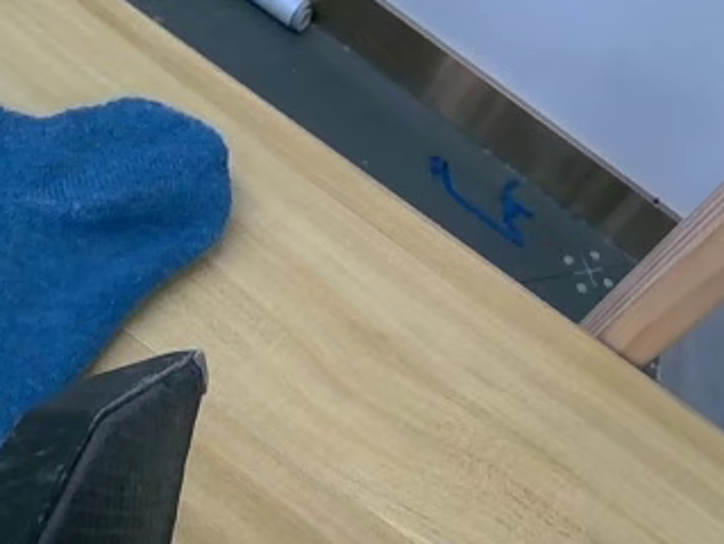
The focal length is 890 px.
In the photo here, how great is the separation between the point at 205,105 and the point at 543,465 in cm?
15.4

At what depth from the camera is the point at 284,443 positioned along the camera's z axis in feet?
0.758

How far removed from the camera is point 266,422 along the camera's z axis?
0.764 ft

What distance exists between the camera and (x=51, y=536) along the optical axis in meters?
0.066

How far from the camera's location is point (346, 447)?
23.5 cm

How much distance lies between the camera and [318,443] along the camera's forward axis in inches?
9.20

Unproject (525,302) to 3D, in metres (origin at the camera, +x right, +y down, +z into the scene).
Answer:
(0.053, 0.010, 0.282)

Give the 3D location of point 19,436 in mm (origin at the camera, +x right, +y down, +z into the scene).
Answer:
(-28, 14, 75)

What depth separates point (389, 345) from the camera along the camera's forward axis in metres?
0.258

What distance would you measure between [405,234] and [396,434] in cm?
7.0

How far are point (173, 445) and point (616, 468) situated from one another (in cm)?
19.0

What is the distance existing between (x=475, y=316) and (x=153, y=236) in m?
0.099

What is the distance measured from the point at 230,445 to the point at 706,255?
17.8 cm

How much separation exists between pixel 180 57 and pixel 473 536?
0.179 meters

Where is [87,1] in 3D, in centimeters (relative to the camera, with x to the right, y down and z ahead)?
(-9.1, -9.0, 30.3)

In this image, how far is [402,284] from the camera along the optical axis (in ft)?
0.892

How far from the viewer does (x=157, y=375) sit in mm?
91

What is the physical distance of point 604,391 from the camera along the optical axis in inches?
10.71
